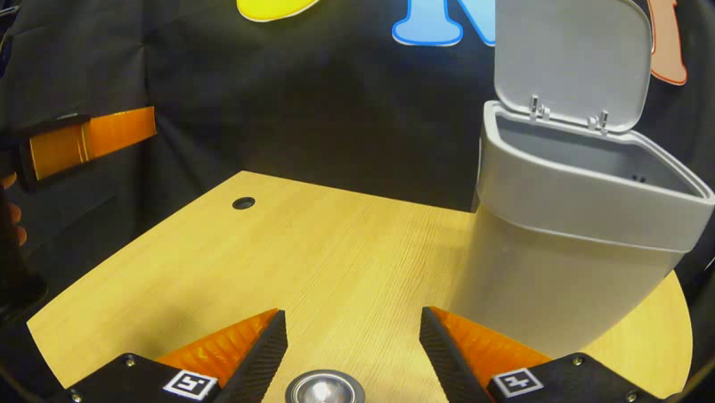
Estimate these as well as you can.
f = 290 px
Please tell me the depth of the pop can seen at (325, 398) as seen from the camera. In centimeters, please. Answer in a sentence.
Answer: From where the picture was taken, the pop can seen at (325, 398) is about 16.1 cm away.
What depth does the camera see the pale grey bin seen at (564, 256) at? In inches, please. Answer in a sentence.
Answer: Along the camera's viewing axis, the pale grey bin seen at (564, 256) is 6.4 in out.
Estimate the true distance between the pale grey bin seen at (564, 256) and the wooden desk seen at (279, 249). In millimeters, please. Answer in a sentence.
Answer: Measured in 3D, the distance from the pale grey bin seen at (564, 256) to the wooden desk seen at (279, 249) is 414 mm.
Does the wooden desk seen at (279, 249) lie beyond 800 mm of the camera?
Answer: no
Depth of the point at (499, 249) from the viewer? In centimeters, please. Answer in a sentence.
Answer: The point at (499, 249) sits 19.1 cm from the camera.
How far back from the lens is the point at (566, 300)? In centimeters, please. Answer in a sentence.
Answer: The z-distance from the camera to the point at (566, 300) is 18.2 cm.
